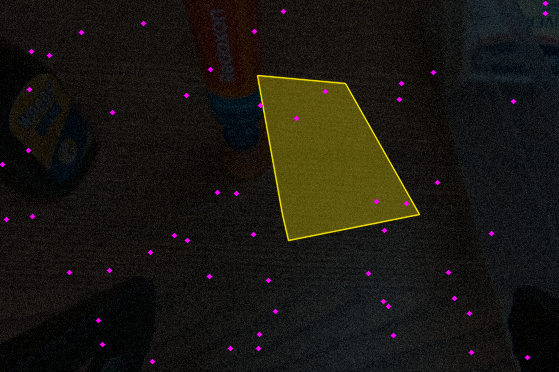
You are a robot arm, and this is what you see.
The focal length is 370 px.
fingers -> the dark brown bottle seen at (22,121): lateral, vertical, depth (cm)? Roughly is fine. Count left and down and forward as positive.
14, -2, 9

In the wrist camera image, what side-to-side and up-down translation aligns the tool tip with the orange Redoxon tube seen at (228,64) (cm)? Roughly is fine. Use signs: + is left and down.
4, -4

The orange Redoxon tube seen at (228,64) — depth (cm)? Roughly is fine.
15

